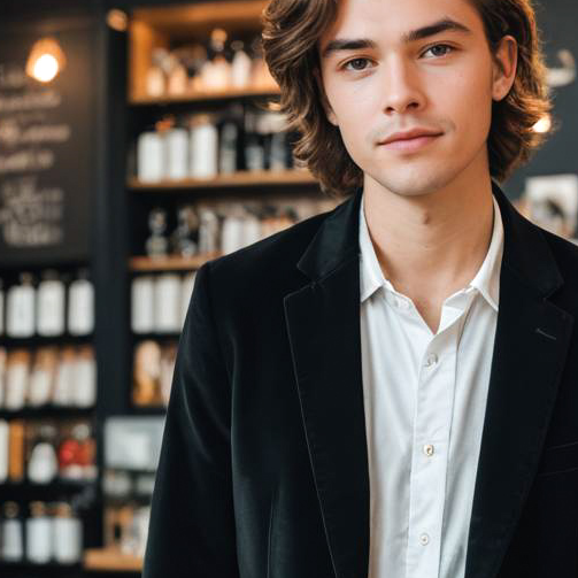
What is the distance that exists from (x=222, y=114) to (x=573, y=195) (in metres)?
1.70

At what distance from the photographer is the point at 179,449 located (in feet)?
4.73

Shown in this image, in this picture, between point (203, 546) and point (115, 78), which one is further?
point (115, 78)

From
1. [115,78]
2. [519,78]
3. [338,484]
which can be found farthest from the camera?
[115,78]

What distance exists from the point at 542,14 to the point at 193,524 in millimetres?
4302

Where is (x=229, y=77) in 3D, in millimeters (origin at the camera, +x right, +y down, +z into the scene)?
(-261, -923, 5868)

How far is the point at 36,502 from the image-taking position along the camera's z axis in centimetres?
597

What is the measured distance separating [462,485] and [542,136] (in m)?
0.68

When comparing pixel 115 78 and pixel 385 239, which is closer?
pixel 385 239

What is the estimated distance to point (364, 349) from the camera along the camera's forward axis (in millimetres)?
1465

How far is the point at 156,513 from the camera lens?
1.43m

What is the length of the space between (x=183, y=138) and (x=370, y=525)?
464 centimetres

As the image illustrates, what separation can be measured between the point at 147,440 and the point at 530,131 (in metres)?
3.93

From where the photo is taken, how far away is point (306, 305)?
1455mm

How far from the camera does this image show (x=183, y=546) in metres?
1.42

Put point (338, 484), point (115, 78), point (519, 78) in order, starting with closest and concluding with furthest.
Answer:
point (338, 484)
point (519, 78)
point (115, 78)

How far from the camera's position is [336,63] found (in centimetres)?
146

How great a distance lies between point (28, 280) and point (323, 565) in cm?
490

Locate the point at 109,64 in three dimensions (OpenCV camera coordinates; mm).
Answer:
(-780, -972, 5839)

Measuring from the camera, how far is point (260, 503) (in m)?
1.38

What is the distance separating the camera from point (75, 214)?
5.90 meters

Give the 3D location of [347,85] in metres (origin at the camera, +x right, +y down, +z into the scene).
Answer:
(0.06, -0.22, 1.44)

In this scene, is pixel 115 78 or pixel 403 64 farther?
pixel 115 78
